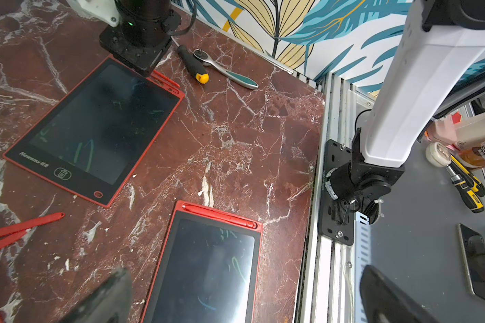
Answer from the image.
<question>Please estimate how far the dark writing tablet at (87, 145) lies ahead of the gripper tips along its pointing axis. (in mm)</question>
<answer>238 mm</answer>
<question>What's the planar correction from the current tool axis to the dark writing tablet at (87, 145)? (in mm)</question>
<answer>230 mm to the left, 64 mm down</answer>
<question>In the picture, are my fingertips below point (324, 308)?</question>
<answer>no</answer>
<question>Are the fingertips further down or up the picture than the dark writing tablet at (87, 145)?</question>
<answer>down</answer>
